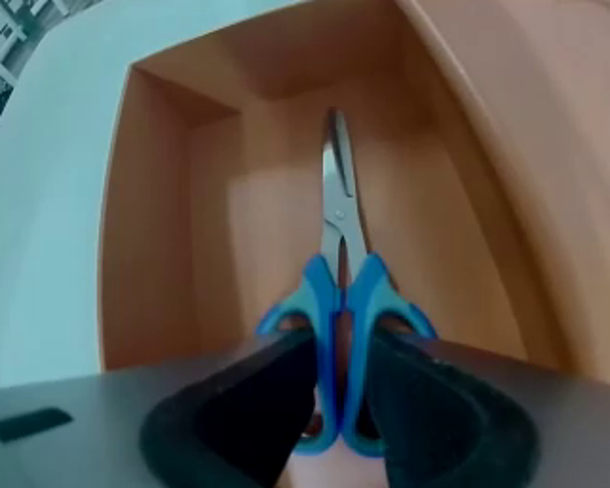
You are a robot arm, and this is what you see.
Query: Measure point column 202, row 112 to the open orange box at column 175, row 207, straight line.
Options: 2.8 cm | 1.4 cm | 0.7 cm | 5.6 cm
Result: 5.6 cm
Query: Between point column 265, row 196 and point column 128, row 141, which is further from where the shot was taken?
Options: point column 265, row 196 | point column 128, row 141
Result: point column 265, row 196
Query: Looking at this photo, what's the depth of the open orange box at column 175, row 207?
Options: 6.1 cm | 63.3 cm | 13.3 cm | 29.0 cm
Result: 13.3 cm
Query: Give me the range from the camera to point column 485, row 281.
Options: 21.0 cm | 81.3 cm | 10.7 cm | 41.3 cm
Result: 10.7 cm
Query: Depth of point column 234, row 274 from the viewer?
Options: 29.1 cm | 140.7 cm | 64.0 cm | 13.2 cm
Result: 13.2 cm
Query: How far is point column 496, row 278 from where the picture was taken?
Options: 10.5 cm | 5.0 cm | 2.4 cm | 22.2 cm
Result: 10.5 cm
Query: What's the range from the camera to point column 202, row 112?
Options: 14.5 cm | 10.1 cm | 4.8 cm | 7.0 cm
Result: 14.5 cm
